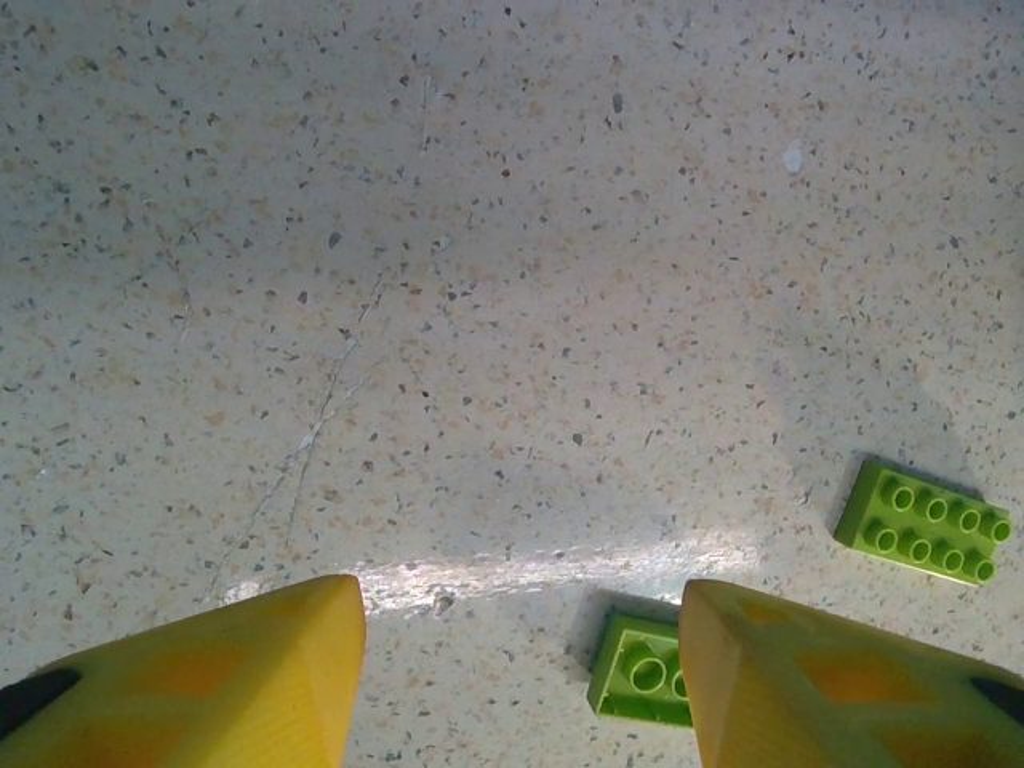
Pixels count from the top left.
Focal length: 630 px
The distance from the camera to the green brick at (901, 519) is 225mm.
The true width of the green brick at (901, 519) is 31mm.
